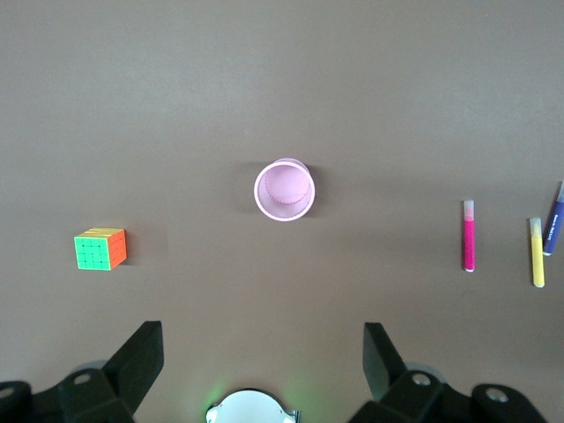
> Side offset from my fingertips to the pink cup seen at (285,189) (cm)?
right by 1.1cm
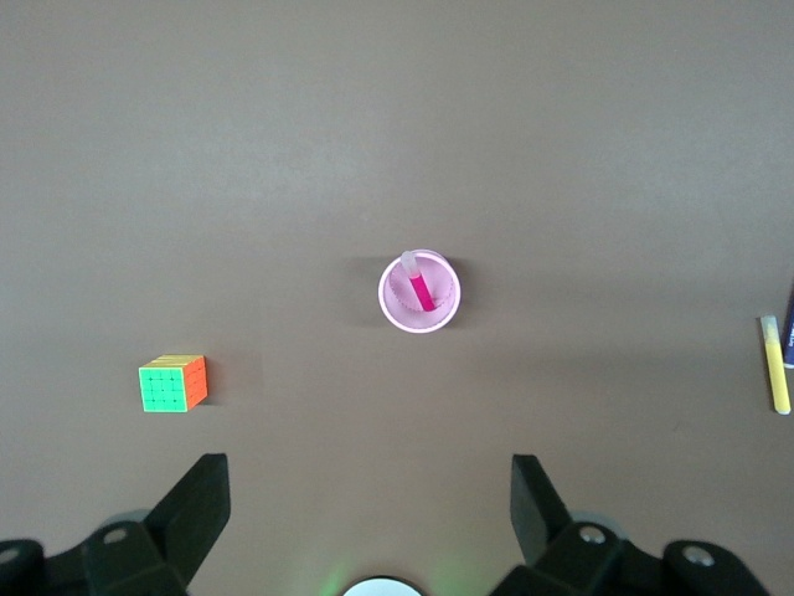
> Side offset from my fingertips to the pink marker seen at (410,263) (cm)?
right by 2.0cm
